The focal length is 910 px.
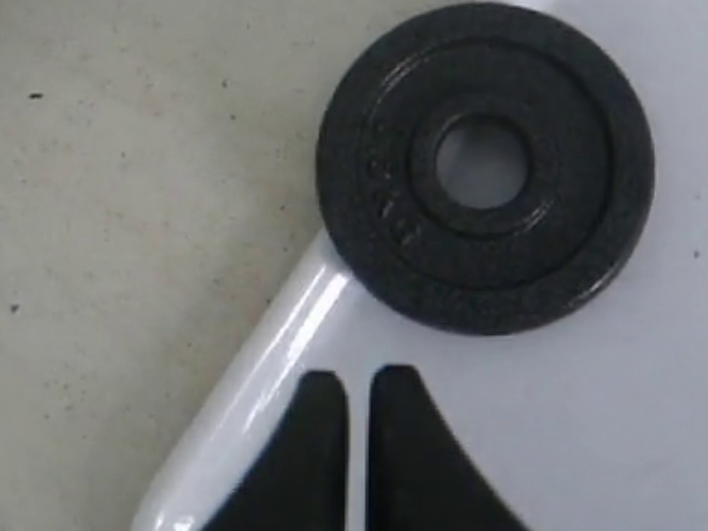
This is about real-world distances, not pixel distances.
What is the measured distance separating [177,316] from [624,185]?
13.4cm

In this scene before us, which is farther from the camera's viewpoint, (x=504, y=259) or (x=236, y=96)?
(x=236, y=96)

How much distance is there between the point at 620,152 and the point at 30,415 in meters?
0.19

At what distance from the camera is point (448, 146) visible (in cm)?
25.0

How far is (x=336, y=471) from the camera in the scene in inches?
3.61

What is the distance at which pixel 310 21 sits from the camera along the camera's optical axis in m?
0.28

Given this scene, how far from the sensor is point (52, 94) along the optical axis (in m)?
0.29

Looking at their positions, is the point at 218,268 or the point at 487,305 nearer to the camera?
the point at 487,305

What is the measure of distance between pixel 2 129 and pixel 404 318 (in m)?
0.15

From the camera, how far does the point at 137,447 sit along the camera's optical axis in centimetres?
26.9

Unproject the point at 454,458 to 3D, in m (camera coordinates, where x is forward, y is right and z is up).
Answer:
(0.093, 0.010, -0.019)

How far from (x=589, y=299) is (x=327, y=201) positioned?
0.07m

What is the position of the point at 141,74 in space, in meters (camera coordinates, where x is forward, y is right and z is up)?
(0.290, -0.069, 0.061)

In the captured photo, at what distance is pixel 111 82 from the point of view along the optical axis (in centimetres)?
29.1

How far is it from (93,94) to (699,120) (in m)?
0.19

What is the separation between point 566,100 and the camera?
245 mm

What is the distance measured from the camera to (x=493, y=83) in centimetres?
24.7

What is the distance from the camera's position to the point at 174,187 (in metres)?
0.28

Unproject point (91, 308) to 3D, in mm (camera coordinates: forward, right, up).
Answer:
(279, -80, -13)

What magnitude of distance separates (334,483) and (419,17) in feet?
0.61

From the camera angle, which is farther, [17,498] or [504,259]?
[17,498]
